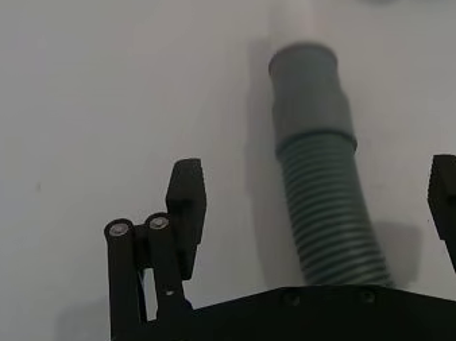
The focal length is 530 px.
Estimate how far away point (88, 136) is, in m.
0.212
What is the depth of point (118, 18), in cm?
23.9
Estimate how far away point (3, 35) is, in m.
0.232
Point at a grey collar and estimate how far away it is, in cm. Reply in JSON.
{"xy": [306, 78], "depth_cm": 19.1}
